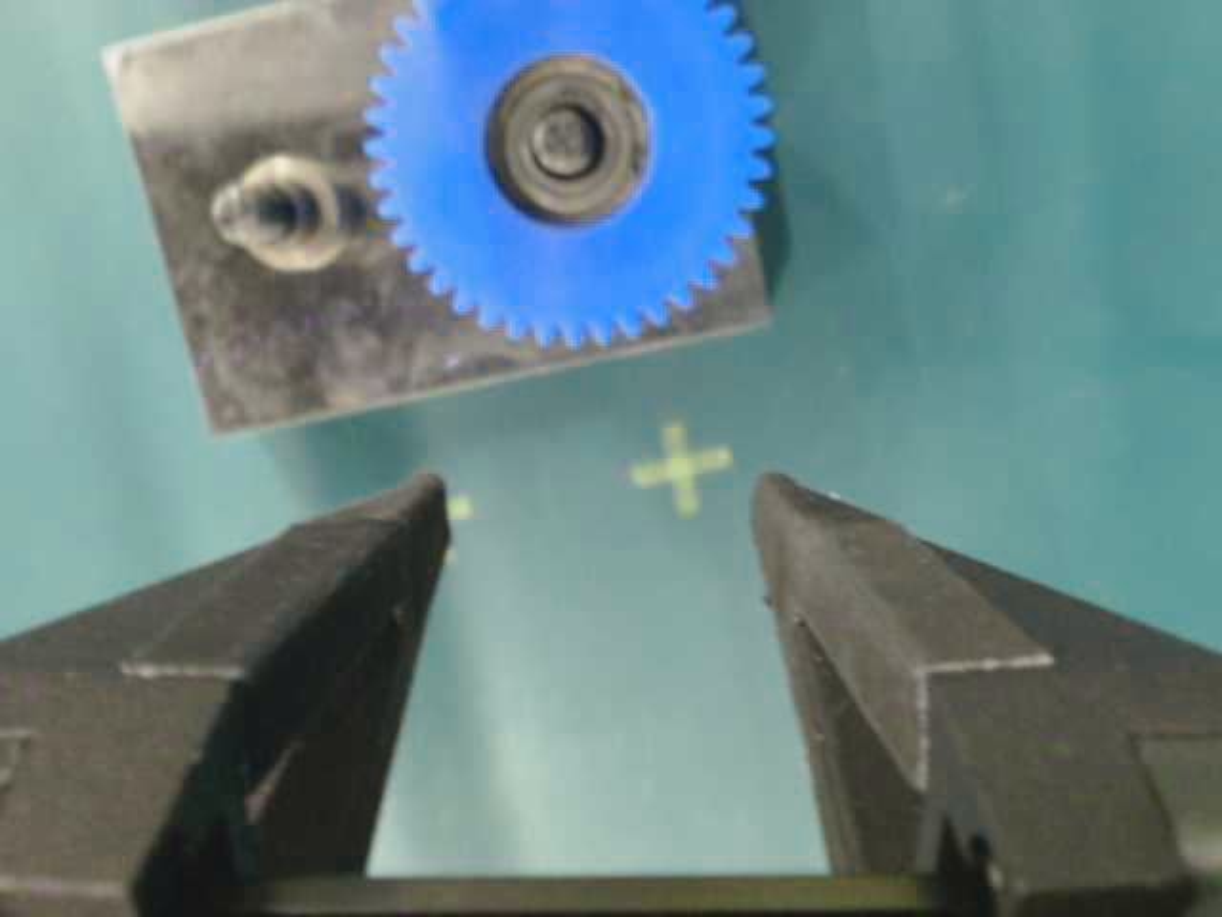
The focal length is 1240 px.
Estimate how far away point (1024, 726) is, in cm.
8.2
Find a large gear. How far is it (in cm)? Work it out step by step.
Position in the image: (566, 224)
Endpoints: (373, 173), (770, 173)
Size in the image = 770 - 373 = 397 px
Real size ≈ 8.2 cm
Distance from the camera = focal length × real size / size in the image = 1240 × 8.2 / 397 = 25.6 cm
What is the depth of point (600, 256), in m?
0.26
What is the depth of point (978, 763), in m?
0.08
